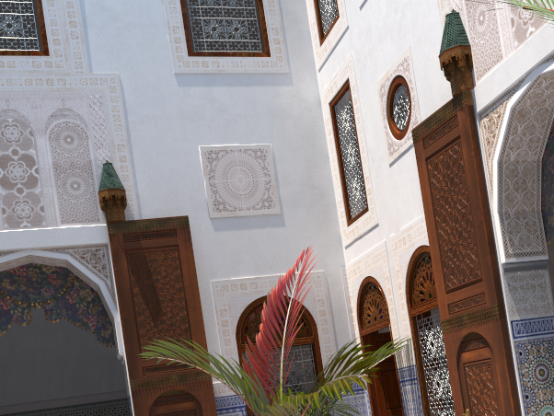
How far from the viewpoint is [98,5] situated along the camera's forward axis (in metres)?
6.48

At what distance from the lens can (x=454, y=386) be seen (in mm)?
4468

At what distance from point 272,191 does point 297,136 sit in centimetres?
51

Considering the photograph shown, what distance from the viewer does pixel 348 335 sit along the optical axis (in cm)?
625

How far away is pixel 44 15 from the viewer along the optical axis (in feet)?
20.8

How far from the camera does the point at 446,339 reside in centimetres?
454

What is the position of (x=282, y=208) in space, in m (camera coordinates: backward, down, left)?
(-6.41, 0.01, -0.05)

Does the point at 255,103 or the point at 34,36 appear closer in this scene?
the point at 255,103

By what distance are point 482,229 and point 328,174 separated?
8.16 feet

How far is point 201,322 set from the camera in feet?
19.2

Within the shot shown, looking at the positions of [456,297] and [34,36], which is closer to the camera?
[456,297]

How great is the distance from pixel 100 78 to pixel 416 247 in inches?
106

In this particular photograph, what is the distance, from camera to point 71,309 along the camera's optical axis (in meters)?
6.07

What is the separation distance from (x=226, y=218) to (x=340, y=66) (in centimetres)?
139

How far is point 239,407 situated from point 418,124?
94.9 inches

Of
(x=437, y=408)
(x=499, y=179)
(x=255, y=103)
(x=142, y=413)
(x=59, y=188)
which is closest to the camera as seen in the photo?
(x=499, y=179)

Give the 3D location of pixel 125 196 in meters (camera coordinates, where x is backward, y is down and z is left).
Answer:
(-6.03, -0.06, 1.07)

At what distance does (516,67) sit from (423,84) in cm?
104

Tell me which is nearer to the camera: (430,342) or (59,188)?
(430,342)

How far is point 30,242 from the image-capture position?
5.85 meters

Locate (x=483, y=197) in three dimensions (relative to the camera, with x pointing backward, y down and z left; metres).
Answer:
(-4.23, -0.06, -1.07)

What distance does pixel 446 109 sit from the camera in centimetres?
452

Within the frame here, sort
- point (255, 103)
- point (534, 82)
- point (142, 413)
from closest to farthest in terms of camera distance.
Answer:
point (534, 82) < point (142, 413) < point (255, 103)
